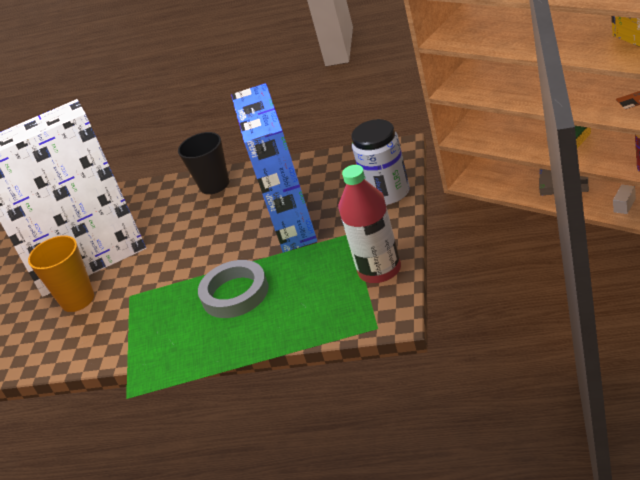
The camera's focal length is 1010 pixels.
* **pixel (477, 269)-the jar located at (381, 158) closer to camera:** jar located at (381, 158)
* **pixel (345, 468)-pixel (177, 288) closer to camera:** pixel (177, 288)
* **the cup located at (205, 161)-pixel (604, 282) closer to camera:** cup located at (205, 161)
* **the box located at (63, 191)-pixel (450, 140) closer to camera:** box located at (63, 191)
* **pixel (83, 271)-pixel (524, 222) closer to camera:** pixel (83, 271)
